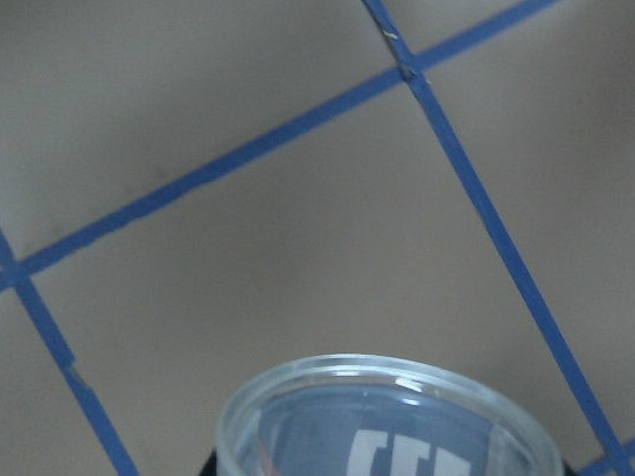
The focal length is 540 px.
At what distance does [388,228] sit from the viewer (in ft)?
0.967

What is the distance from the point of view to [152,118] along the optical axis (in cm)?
29.3

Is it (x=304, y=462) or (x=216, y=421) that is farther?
(x=216, y=421)

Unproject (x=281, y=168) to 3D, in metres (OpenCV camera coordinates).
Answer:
(-0.019, -0.037, 0.294)

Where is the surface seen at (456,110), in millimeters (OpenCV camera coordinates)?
(77, -70, 297)

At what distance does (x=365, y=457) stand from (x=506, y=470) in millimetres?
106

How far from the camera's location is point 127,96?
11.53 inches

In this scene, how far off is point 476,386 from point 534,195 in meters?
0.123

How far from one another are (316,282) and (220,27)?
0.482ft

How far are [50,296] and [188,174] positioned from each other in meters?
0.097

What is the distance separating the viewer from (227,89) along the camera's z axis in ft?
0.966

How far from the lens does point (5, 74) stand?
0.292 m

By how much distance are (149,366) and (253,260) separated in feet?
0.258

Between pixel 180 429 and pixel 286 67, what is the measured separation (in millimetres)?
203

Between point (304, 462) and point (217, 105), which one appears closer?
point (304, 462)

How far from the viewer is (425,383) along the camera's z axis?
22.5 centimetres

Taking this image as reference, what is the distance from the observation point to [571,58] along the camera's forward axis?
0.299m

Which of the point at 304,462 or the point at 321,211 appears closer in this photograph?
the point at 304,462

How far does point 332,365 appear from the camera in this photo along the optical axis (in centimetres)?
22.6

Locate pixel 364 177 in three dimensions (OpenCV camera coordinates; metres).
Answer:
(0.026, -0.033, 0.295)

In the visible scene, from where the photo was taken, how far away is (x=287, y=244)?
29.3 cm
